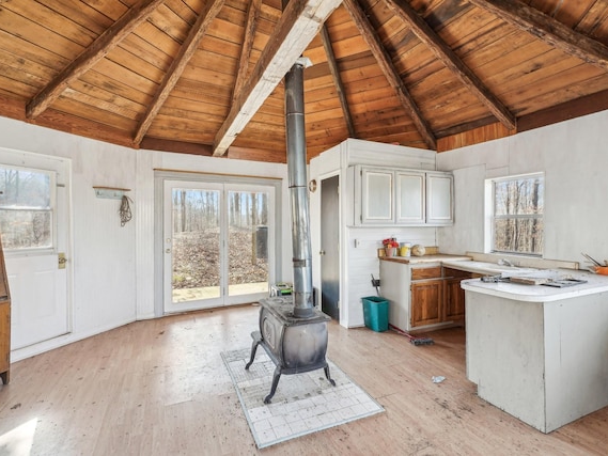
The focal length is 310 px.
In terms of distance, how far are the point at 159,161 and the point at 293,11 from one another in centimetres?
358

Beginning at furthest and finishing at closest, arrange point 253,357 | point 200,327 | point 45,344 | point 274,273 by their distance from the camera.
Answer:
1. point 274,273
2. point 200,327
3. point 45,344
4. point 253,357

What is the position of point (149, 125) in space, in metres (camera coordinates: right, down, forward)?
(-2.18, -1.45, 4.50)

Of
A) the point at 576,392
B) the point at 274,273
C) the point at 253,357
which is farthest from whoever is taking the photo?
the point at 274,273

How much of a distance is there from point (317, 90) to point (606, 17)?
316cm

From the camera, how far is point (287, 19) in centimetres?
221

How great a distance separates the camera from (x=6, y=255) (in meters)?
3.43

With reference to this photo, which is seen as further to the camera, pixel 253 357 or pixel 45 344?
pixel 45 344

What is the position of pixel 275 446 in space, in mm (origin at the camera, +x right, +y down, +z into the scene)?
(-186, 1436, 2059)

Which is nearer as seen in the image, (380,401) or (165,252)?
(380,401)

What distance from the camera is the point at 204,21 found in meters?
3.21

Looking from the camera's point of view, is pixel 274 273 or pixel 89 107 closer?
pixel 89 107

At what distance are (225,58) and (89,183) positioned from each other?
241 centimetres

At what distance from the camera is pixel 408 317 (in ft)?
12.9

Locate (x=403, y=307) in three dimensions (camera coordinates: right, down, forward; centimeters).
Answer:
(129, 102, 399)

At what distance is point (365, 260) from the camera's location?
4.36 metres

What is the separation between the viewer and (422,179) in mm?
4400

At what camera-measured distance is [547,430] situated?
6.85 feet

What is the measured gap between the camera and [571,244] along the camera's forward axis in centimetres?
323

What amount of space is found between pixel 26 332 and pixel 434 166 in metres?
5.65

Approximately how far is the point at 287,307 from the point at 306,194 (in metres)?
1.03

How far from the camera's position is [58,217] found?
389 cm

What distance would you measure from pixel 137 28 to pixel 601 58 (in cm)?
432
